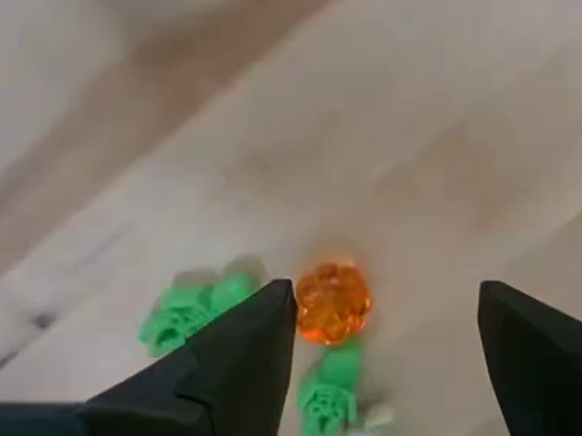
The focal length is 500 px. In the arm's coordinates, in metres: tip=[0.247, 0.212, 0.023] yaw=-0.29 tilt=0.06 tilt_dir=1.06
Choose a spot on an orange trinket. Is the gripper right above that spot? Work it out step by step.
Orange trinket: pixel (333, 304)
Going straight down, the gripper lands at: (382, 251)
Error right in the image ~ -0.014 m
Error up in the image ~ -0.013 m
Image right, in the arm's axes = (cos(yaw), sin(yaw)) = (cos(-0.29), sin(-0.29)) = (0.958, -0.286)
Image up, in the arm's axes = (-sin(yaw), cos(yaw)) = (0.286, 0.958)
Move = error right * image right + error up * image up = -0.014 * (0.958, -0.286) + (-0.013) * (0.286, 0.958) = (-0.017, -0.008) m
Goal = tip + move = (0.247, 0.212) + (-0.017, -0.008) = (0.230, 0.204) m
Distance to move = sqrt((-0.017)**2 + (-0.008)**2) = 0.019 m
Lined up (within 0.02 m)? 0.019 < 0.02, so yes
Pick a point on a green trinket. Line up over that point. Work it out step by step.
Green trinket: pixel (185, 313)
Going straight down, the gripper lands at: (382, 251)
Error right in the image ~ -0.057 m
Error up in the image ~ -0.017 m
Image right, in the arm's axes = (cos(yaw), sin(yaw)) = (cos(-0.29), sin(-0.29)) = (0.958, -0.286)
Image up, in the arm's axes = (-sin(yaw), cos(yaw)) = (0.286, 0.958)
Move = error right * image right + error up * image up = -0.057 * (0.958, -0.286) + (-0.017) * (0.286, 0.958) = (-0.059, 0.000) m
Goal = tip + move = (0.247, 0.212) + (-0.059, 0.000) = (0.188, 0.212) m
Distance to move = sqrt((-0.059)**2 + 0.000**2) = 0.059 m
Lined up before moving (within 0.02 m)? 0.059 >= 0.02, so no
